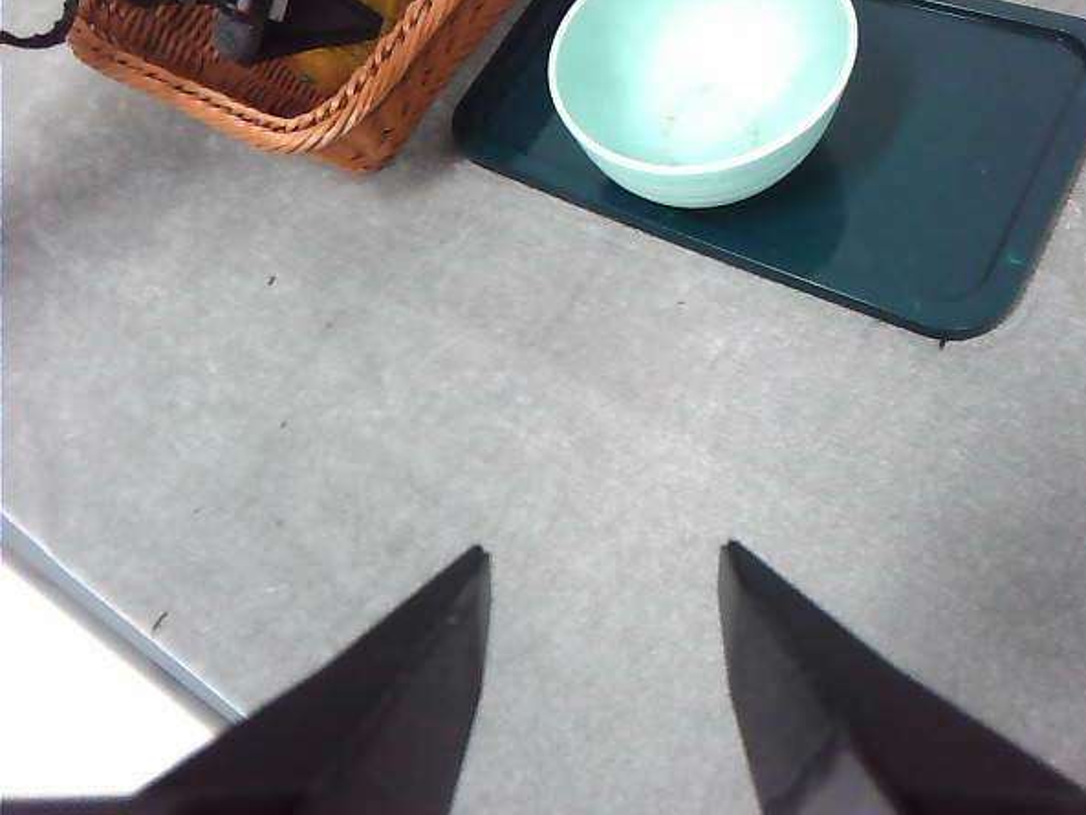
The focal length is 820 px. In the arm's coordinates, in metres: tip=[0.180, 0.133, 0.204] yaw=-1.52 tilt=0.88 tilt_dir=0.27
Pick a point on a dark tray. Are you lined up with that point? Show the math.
Dark tray: at (912, 220)
Going straight down, the gripper lands at: (736, 706)
Gap right in the picture ~ 0.085 m
Gap up in the picture ~ 0.183 m
Picture right, in the arm's axes = (cos(yaw), sin(yaw)) = (cos(-1.52), sin(-1.52)) = (0.051, -0.999)
Picture up, in the arm's axes = (-sin(yaw), cos(yaw)) = (0.999, 0.051)
Move = gap right * picture right + gap up * picture up = 0.085 * (0.051, -0.999) + 0.183 * (0.999, 0.051) = (0.187, -0.076) m
Goal = tip + move = (0.180, 0.133) + (0.187, -0.076) = (0.367, 0.057) m
Length of the move = sqrt(0.187**2 + (-0.076)**2) = 0.202 m
Lined up (within 0.02 m)? 0.202 >= 0.02, so no
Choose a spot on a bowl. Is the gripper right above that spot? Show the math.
Bowl: at (702, 63)
Going straight down, the gripper lands at: (736, 706)
Gap right in the picture ~ 0.007 m (measured parallel to the ground, though from here the point appears left of the landing spot)
Gap up in the picture ~ 0.269 m
Picture right, in the arm's axes = (cos(yaw), sin(yaw)) = (cos(-1.52), sin(-1.52)) = (0.051, -0.999)
Picture up, in the arm's axes = (-sin(yaw), cos(yaw)) = (0.999, 0.051)
Move = gap right * picture right + gap up * picture up = 0.007 * (0.051, -0.999) + 0.269 * (0.999, 0.051) = (0.269, 0.007) m
Goal = tip + move = (0.180, 0.133) + (0.269, 0.007) = (0.449, 0.140) m
Length of the move = sqrt(0.269**2 + 0.007**2) = 0.269 m
Lined up (within 0.02 m)? 0.269 >= 0.02, so no
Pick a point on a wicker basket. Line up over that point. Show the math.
Wicker basket: at (259, 114)
Going straight down, the gripper lands at: (736, 706)
Gap right in the picture ~ -0.177 m
Gap up in the picture ~ 0.228 m
Picture right, in the arm's axes = (cos(yaw), sin(yaw)) = (cos(-1.52), sin(-1.52)) = (0.051, -0.999)
Picture up, in the arm's axes = (-sin(yaw), cos(yaw)) = (0.999, 0.051)
Move = gap right * picture right + gap up * picture up = -0.177 * (0.051, -0.999) + 0.228 * (0.999, 0.051) = (0.219, 0.188) m
Goal = tip + move = (0.180, 0.133) + (0.219, 0.188) = (0.399, 0.321) m
Length of the move = sqrt(0.219**2 + 0.188**2) = 0.289 m
Lined up already (within 0.02 m)? 0.289 >= 0.02, so no
